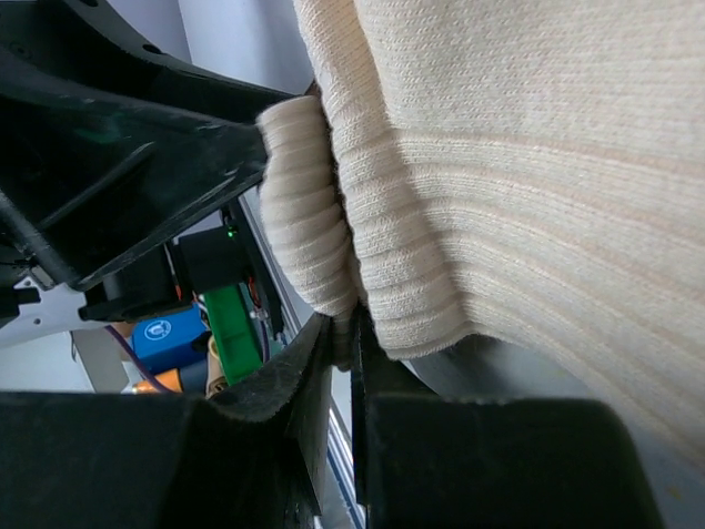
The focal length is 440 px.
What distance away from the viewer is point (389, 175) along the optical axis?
0.077 m

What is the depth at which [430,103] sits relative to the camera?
6.4 centimetres

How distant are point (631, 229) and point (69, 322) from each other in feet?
1.420

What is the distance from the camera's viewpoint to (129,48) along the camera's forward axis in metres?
0.160

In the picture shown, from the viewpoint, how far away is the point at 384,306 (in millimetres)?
87

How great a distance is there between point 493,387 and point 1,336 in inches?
17.01

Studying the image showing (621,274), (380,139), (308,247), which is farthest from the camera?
(308,247)

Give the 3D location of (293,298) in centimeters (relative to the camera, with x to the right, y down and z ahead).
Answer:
(-4.3, 2.5, 32.3)

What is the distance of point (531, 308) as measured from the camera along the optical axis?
0.224 feet

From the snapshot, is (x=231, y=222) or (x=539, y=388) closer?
(x=539, y=388)

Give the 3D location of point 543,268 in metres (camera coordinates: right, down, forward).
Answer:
(0.028, 0.001, 0.062)

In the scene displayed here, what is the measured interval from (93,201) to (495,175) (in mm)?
132

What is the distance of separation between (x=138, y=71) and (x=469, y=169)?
0.475 ft

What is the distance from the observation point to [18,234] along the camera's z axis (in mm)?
142

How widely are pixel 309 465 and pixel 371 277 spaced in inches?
1.41

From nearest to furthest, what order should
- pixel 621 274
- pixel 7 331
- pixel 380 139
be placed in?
pixel 621 274 < pixel 380 139 < pixel 7 331

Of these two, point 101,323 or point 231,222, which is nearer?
point 101,323

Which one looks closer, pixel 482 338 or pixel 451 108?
pixel 451 108

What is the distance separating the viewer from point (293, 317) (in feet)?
1.128

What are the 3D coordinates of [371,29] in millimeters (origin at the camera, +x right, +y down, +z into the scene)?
(3, -35, 65)

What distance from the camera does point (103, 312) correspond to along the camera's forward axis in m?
0.377

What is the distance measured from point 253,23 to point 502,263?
0.585 ft

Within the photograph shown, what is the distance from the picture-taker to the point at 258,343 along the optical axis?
0.816 metres
